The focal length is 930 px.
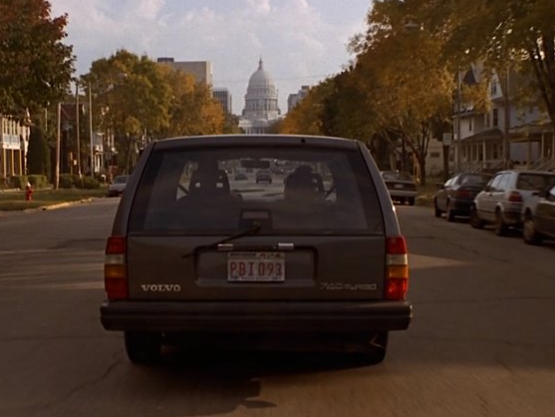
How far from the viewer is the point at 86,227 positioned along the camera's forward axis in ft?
79.0

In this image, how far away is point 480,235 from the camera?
21623mm

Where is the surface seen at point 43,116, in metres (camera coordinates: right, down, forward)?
(-19.48, -7.67, 77.44)

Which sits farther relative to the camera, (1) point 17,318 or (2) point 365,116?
(2) point 365,116

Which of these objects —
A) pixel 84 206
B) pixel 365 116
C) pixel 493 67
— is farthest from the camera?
pixel 365 116

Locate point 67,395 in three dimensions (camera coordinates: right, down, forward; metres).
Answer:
(-1.51, 1.34, 6.65)

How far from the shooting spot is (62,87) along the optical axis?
3798cm

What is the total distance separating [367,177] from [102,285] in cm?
654

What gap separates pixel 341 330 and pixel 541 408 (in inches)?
57.7

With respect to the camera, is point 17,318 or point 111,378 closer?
point 111,378

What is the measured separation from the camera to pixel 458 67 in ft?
94.6

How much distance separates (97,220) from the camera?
2719 cm

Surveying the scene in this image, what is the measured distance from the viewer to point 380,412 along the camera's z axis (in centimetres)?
624

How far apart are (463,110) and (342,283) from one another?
69.3 metres

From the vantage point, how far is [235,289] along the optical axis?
21.1 feet

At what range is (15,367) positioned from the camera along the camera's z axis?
298 inches

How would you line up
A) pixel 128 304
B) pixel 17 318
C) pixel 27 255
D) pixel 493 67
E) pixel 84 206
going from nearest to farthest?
1. pixel 128 304
2. pixel 17 318
3. pixel 27 255
4. pixel 493 67
5. pixel 84 206

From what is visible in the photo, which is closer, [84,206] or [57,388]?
[57,388]

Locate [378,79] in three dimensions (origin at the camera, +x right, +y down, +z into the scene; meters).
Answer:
(5.15, -6.60, 48.04)

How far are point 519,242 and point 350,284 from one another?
14.4 m

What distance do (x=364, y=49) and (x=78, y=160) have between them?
32.6m

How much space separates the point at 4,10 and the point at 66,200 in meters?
11.4

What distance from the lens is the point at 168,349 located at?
806 cm
